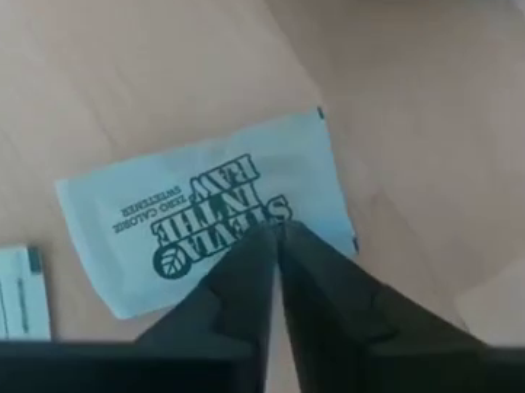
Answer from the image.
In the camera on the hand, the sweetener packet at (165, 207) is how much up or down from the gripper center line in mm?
up: 17mm

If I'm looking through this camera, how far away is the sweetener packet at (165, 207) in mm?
about 93mm

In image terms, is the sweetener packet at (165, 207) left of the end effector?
yes

